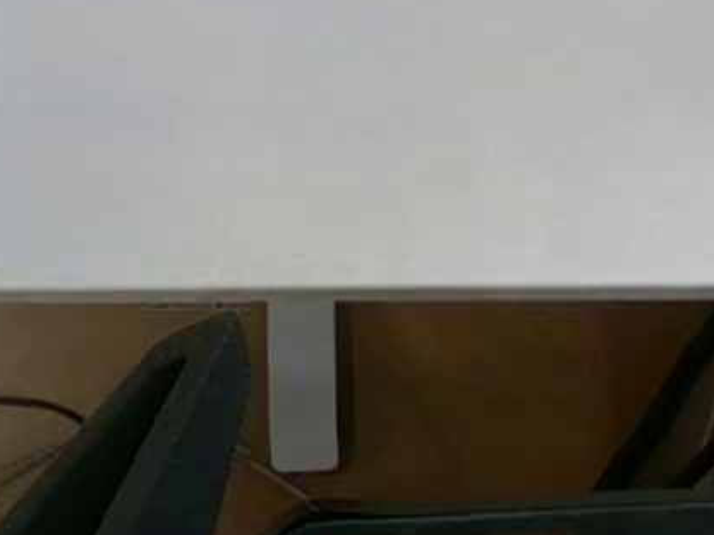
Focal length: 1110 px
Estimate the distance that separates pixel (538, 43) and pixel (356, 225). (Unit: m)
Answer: About 0.085 m apart.
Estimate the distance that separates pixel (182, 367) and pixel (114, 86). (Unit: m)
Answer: About 0.268 m apart.
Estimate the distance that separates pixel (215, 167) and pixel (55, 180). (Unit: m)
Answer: About 0.047 m apart.
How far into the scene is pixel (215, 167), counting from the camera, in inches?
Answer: The camera is 14.2 in from pixel (215, 167).
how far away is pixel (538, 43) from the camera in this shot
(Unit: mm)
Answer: Looks like 365 mm.
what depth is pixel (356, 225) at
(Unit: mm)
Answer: It's roughly 354 mm from the lens.
